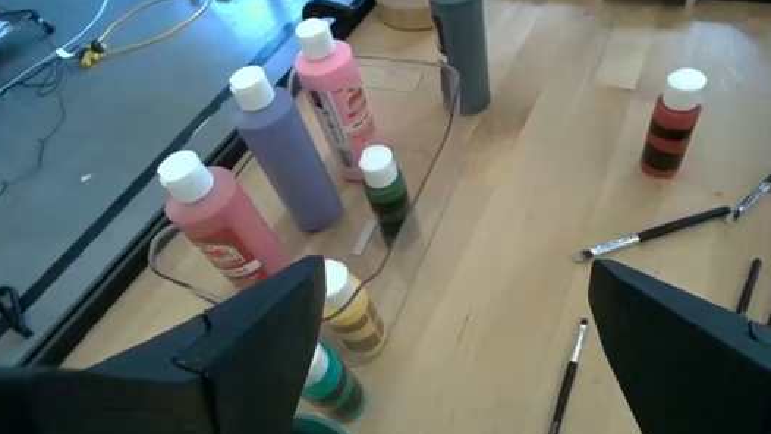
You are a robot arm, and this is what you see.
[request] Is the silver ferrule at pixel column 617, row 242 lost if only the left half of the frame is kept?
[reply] yes
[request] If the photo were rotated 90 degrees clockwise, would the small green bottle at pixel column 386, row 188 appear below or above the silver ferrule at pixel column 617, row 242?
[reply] above
